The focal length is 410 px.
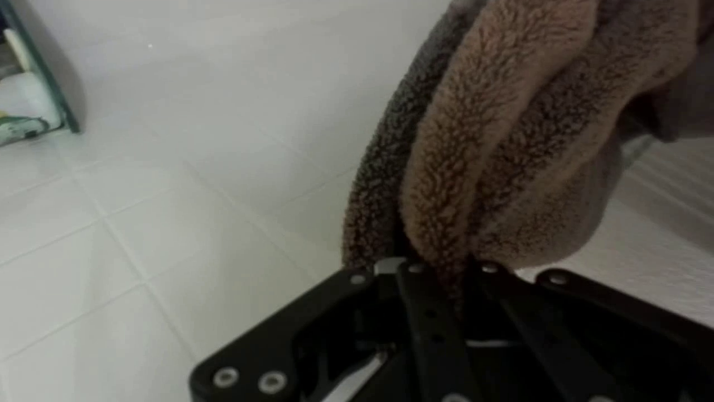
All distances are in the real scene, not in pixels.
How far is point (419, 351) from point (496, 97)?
69mm

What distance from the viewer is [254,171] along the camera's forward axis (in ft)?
1.690

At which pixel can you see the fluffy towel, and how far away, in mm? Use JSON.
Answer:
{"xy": [474, 168], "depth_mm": 119}

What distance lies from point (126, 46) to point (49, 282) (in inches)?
21.06

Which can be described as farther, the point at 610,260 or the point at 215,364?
the point at 610,260

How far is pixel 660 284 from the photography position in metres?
0.375

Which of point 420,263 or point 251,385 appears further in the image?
point 420,263

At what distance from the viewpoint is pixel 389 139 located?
126 millimetres

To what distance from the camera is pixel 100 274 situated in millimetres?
376

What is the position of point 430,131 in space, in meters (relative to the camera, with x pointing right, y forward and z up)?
(0.021, 0.117, 0.021)

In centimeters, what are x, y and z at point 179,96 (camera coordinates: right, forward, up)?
(-28.5, 65.9, 17.1)

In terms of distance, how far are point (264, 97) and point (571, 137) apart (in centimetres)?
61.0

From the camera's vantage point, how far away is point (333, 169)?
0.525m

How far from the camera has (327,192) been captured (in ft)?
1.601

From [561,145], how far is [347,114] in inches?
20.85

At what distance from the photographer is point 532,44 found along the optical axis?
0.350ft

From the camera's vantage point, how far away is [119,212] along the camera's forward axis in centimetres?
44.4

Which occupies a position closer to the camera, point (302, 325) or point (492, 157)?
point (302, 325)
